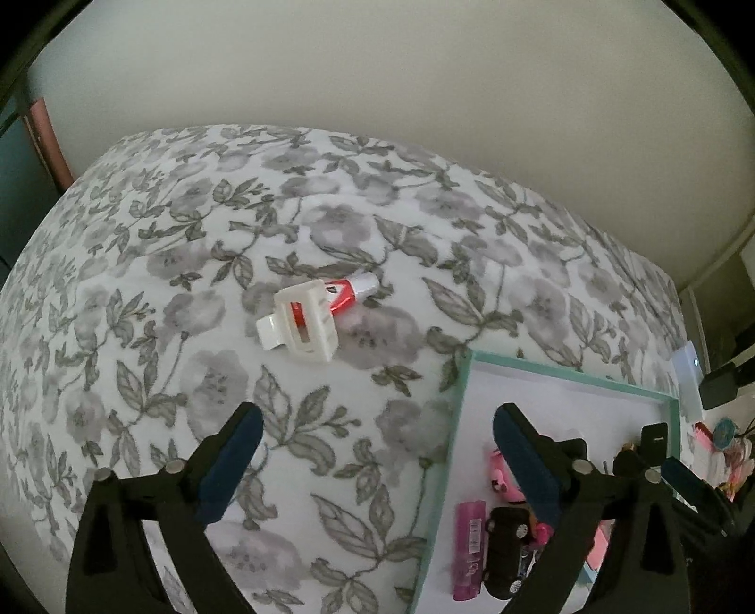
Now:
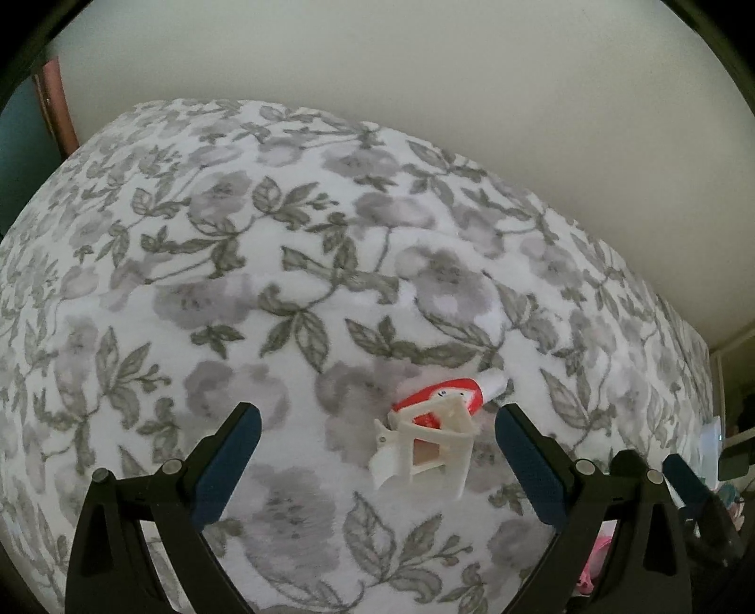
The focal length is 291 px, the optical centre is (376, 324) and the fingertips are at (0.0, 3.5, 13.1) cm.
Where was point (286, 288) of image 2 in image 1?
[227, 241]
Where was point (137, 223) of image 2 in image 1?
[135, 223]
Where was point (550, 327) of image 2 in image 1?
[428, 244]
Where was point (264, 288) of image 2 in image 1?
[214, 244]
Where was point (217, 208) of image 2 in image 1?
[189, 205]
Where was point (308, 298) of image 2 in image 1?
[241, 246]
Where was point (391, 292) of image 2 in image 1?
[293, 233]
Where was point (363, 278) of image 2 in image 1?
[274, 228]
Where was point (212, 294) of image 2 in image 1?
[182, 252]
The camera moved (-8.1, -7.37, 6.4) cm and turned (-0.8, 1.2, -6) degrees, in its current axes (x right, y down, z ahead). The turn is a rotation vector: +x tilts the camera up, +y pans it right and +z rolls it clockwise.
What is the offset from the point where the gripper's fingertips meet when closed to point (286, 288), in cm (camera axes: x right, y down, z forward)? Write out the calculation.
Match in image 1: (227, 241)
Lens distortion: too large to triangulate
Estimated depth ≈ 17.1 cm
Right of the camera ≈ -5.5 cm
Down from the camera ≈ -2.2 cm
Offset = (right, down, depth) - fingertips = (-5.5, -2.2, 17.1) - (0.0, 3.5, 13.1) = (-5.5, -5.7, 4.0) cm
Between the fingers? no
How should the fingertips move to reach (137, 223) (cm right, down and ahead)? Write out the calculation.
Match in image 1: (135, 223)
Lens distortion: too large to triangulate
Estimated depth ≈ 19.1 cm
Right of the camera ≈ -22.4 cm
Down from the camera ≈ -9.5 cm
Offset = (right, down, depth) - fingertips = (-22.4, -9.5, 19.1) - (0.0, 3.5, 13.1) = (-22.4, -13.0, 6.0) cm
Between the fingers? no
